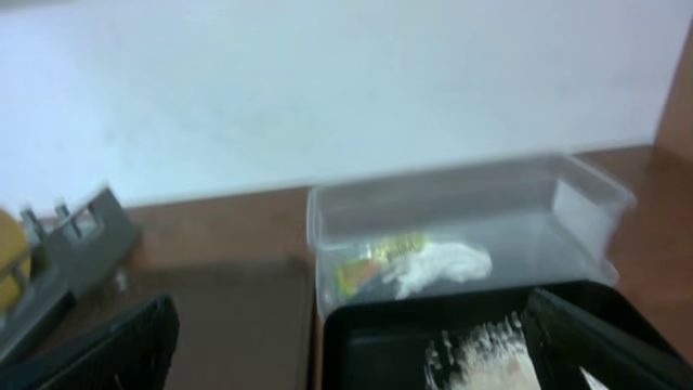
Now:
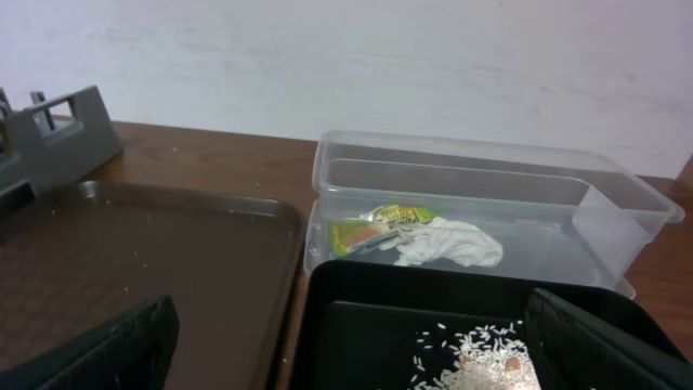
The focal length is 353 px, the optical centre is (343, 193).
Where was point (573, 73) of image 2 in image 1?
[529, 72]
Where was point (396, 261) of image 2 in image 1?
[398, 292]
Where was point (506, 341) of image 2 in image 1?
[507, 347]
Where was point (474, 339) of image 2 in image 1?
[478, 351]
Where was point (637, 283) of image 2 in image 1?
[619, 262]
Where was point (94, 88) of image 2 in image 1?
[107, 190]
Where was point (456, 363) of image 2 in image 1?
[465, 377]
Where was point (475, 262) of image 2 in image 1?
[469, 277]
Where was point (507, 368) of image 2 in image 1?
[509, 373]
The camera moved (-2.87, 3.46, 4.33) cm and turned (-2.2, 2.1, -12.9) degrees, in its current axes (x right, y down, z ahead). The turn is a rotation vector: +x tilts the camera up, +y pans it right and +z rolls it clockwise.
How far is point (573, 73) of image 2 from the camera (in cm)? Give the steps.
Match in image 1: (529, 72)
Lens distortion: small
With the camera's turn undone = (529, 72) rotated by (2.2, -2.1, 12.9) degrees = (538, 102)
Shift in x = 538 − 573 = -35 px
Pixels from centre = 538 − 343 = 195 px
Depth = (focal length × move right − pixels from centre × move ahead) / shift = (353 × (-2.87) − 195 × 4.33) / (-35) = (-1013.11 − 844.35) / (-35) = -1857.46 / (-35) = 53.1 cm
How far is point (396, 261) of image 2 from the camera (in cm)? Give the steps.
Match in image 1: (398, 292)
Lens distortion: small
With the camera's turn undone = (398, 292) rotated by (2.2, -2.1, 12.9) degrees = (363, 285)
Shift in x = 363 − 396 = -33 px
Pixels from centre = 363 − 343 = 20 px
Depth = (focal length × move right − pixels from centre × move ahead) / shift = (353 × (-2.87) − 20 × 4.33) / (-33) = (-1013.11 − 86.6) / (-33) = -1099.71 / (-33) = 33.3 cm
